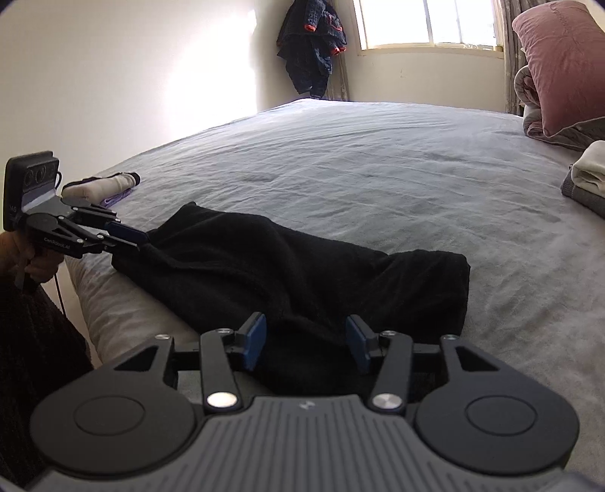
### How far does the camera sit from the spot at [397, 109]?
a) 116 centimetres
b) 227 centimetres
a

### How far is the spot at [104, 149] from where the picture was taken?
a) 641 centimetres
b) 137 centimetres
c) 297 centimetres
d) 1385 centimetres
b

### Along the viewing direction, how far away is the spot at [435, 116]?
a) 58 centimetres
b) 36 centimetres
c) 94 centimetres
c

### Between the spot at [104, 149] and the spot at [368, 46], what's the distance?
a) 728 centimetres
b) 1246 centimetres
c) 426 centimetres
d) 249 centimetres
d

